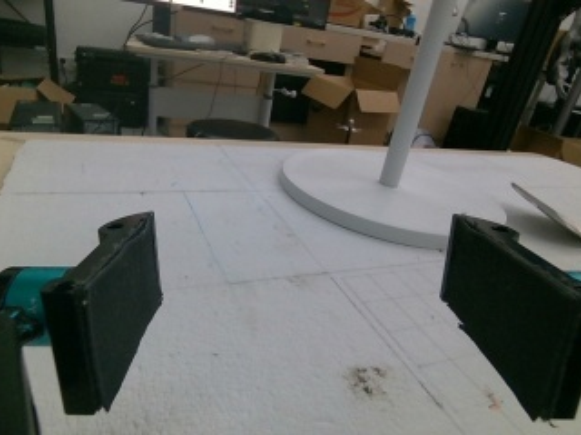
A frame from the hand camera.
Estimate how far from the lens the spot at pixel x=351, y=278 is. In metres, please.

~0.247 metres

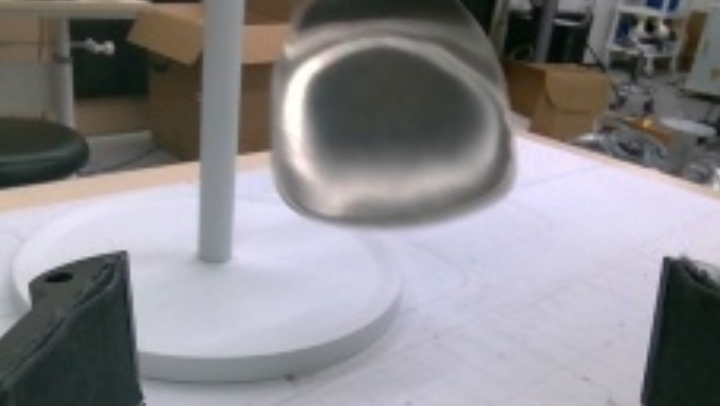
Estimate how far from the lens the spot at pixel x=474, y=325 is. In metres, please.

~0.366 metres

